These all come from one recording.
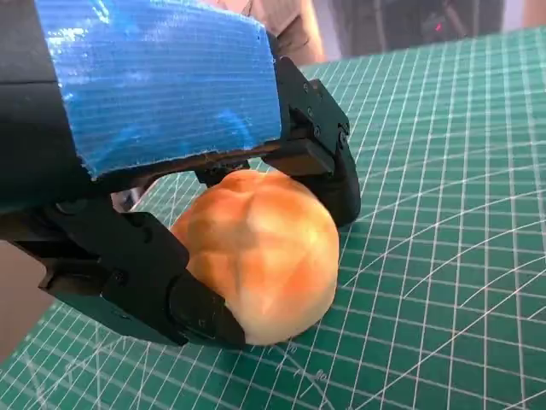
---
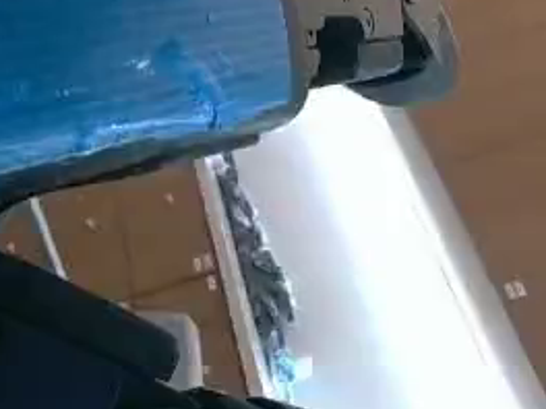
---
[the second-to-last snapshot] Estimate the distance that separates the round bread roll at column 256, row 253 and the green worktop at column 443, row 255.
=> 8 cm
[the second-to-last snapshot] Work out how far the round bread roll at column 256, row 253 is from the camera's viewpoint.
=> 11 cm
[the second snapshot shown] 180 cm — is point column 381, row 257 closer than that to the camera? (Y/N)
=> N
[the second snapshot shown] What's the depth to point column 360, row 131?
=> 318 cm
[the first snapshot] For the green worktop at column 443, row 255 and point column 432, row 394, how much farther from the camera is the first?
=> 3 cm
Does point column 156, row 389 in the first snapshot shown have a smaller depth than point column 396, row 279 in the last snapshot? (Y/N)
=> Y
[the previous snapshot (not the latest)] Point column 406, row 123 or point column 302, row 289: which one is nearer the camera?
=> point column 302, row 289
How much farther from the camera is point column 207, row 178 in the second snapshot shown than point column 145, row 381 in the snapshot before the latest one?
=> 258 cm
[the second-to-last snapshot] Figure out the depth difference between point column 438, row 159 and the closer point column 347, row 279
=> 3 cm
